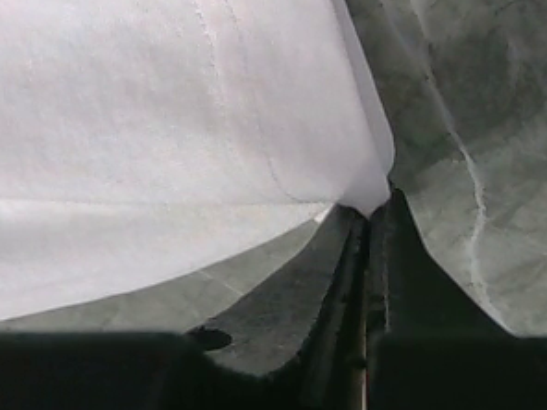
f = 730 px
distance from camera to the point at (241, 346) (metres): 0.08
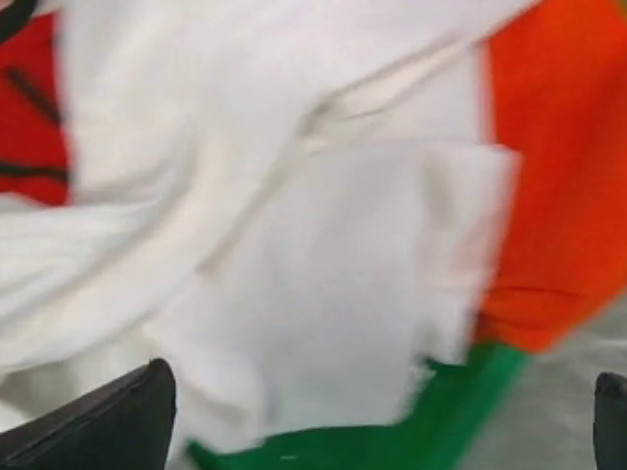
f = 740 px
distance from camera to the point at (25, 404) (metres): 0.27
